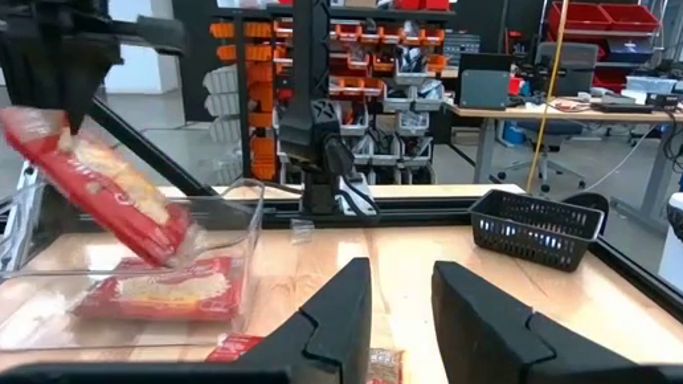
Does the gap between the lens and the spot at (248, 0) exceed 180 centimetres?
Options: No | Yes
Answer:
Yes
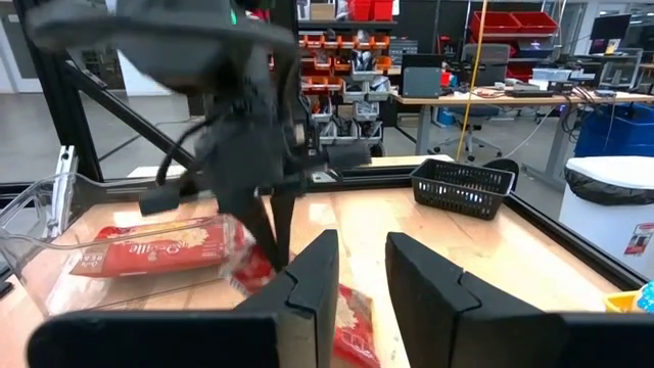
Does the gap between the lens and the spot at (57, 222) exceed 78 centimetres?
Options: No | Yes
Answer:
No
